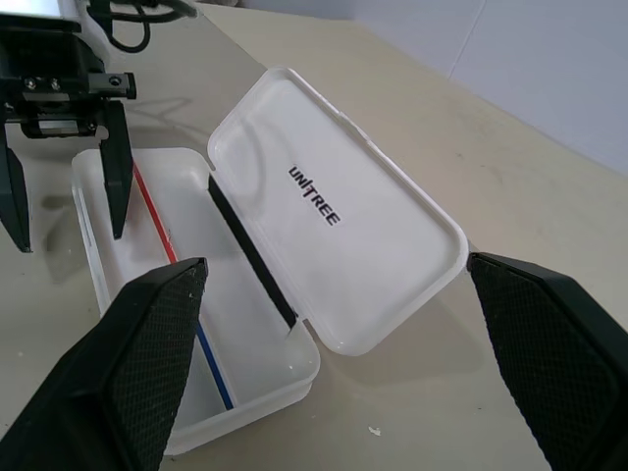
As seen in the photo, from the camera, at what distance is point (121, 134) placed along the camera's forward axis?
222 millimetres

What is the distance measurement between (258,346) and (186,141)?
220 millimetres

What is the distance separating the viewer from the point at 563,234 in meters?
0.401

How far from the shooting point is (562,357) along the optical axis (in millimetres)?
66

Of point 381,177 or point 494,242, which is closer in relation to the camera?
point 381,177

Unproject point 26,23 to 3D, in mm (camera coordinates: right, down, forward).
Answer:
(-127, -95, 173)

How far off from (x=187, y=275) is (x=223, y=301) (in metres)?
0.136

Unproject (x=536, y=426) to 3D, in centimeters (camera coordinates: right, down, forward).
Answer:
(4.3, 3.7, 7.3)

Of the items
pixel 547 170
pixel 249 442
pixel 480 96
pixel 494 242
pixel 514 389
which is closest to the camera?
pixel 514 389

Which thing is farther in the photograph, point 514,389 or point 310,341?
point 310,341

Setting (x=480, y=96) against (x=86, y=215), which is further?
(x=480, y=96)

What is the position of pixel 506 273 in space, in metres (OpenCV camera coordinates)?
(0.043, 0.008, 0.084)

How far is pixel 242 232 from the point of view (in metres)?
0.260

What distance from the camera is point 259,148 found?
27.6 centimetres

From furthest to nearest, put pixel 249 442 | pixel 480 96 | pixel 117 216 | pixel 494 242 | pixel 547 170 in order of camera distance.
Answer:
1. pixel 480 96
2. pixel 547 170
3. pixel 494 242
4. pixel 117 216
5. pixel 249 442

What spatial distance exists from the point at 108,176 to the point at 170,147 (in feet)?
0.430

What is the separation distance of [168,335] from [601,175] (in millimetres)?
677

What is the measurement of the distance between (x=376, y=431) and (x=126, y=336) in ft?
0.534

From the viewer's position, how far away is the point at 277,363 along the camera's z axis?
0.199 m

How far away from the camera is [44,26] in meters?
0.176

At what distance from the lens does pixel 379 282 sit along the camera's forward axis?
0.204 m

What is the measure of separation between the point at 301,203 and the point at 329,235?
0.099ft

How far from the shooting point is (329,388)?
7.86 inches
